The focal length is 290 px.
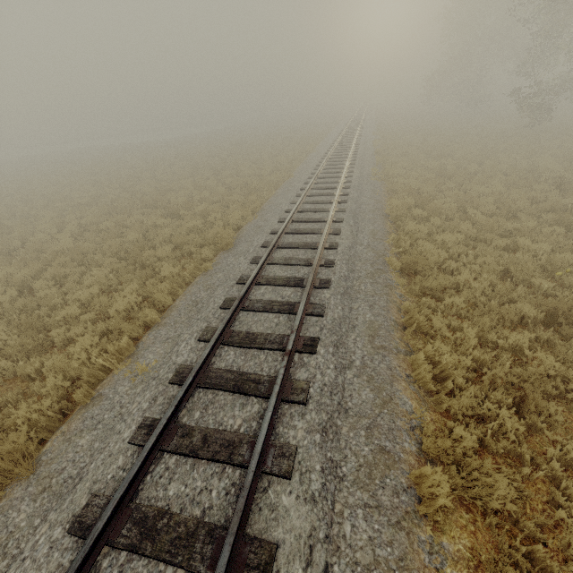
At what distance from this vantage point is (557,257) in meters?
7.54

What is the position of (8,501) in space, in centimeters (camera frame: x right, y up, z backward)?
(-385, -298, -397)

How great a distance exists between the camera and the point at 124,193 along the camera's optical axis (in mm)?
18766

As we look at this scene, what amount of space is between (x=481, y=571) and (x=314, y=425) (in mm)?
2408

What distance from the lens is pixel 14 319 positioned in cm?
824

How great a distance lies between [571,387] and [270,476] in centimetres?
497

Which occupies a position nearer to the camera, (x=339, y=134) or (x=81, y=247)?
(x=81, y=247)

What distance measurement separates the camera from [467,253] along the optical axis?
9258mm

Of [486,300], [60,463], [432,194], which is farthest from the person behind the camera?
[432,194]

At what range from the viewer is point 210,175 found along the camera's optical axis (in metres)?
21.9

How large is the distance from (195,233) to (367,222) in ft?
23.3

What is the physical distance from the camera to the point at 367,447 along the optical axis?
13.4ft

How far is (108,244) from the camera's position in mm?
11992

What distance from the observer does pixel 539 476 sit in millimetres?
4059

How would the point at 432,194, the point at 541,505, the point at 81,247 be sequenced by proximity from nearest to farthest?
the point at 541,505
the point at 81,247
the point at 432,194

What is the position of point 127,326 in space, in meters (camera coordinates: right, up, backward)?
(-3.86, -0.97, -6.95)

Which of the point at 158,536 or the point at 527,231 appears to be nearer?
the point at 158,536

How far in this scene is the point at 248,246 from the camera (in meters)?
9.98

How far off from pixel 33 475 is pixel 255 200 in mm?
12780

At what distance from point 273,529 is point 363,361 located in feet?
9.70

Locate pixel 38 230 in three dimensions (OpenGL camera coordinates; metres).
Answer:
(-12.51, 2.82, -14.42)

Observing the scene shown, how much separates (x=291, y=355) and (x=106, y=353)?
4495mm
